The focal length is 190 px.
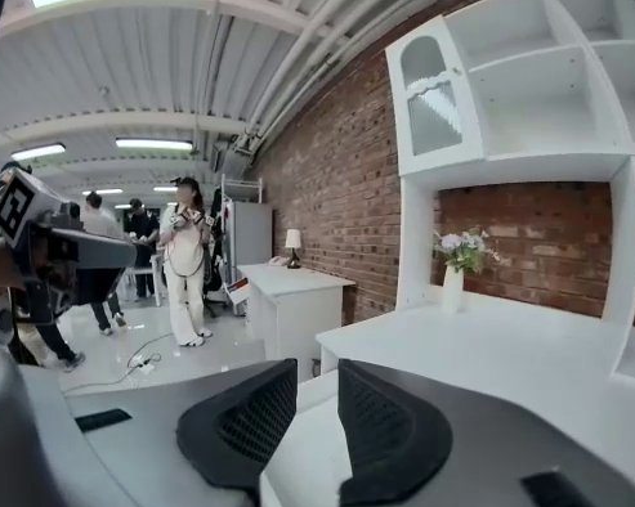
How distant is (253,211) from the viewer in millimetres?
2425

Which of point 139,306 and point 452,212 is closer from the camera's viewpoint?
point 452,212

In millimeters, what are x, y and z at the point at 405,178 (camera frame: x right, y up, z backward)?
(326, 284, -674)

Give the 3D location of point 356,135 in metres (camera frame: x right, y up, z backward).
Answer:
(0.277, 0.853, -1.289)

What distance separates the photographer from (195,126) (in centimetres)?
229.8

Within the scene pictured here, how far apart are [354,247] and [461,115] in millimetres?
997

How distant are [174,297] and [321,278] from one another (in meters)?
1.39

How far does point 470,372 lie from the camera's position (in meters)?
0.31

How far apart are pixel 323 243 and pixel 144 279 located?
3.28 m

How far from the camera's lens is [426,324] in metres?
0.57

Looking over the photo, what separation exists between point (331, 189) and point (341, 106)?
28.09 inches

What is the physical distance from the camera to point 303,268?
195.4 centimetres

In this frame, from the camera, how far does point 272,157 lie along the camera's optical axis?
271.6cm

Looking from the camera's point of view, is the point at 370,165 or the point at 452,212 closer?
the point at 452,212

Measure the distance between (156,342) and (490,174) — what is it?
2.67 metres

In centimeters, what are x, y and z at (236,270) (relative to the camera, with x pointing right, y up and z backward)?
(-101.3, -21.1, -232.4)

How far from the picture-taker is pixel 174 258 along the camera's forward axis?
1.53m

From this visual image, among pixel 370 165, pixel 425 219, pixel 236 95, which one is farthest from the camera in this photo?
pixel 236 95

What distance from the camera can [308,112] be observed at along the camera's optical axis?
1835 millimetres

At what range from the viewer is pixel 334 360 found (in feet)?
1.74

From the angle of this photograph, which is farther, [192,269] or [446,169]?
[192,269]

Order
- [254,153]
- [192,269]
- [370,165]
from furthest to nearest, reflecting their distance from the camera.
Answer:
[254,153], [192,269], [370,165]

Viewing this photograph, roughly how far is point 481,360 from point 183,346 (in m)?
2.18
